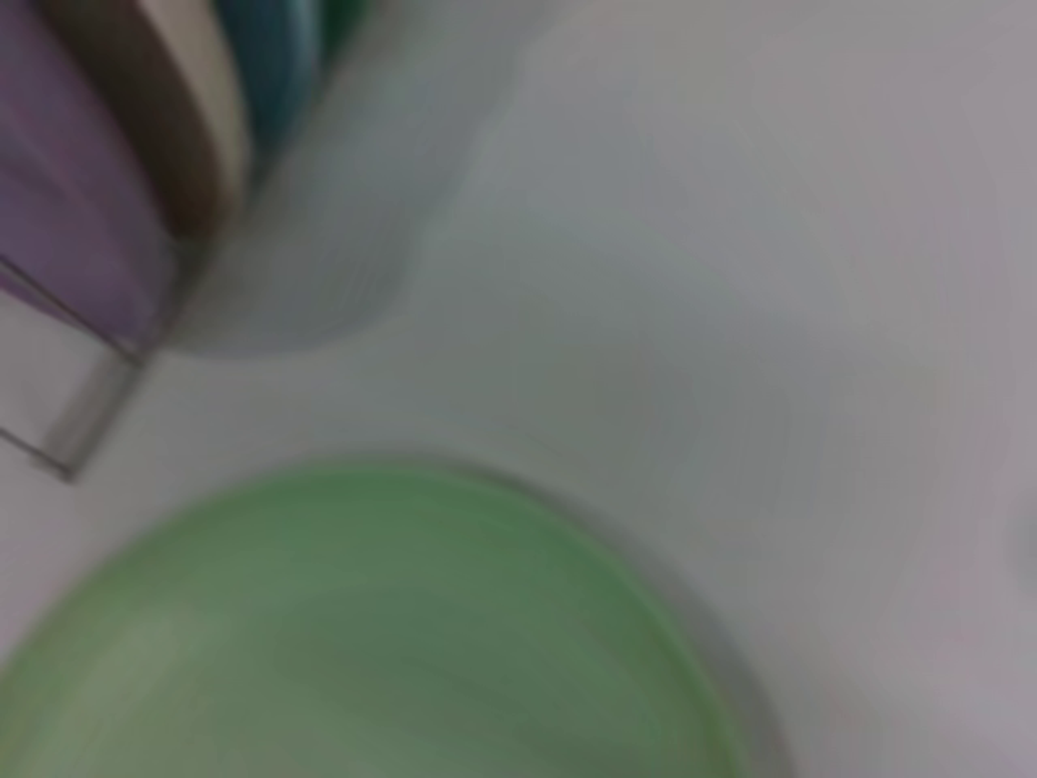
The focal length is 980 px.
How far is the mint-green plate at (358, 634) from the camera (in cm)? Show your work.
Real size ≈ 16.2 cm
Edge pixels: (46, 620), (668, 620)
Size in pixels = 668 − 46 = 622 px
Depth = focal length × real size / size in pixels = 980 × 16.2 / 622 = 25.5 cm
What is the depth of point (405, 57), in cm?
32.5
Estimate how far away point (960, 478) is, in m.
0.232
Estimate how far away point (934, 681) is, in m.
0.215
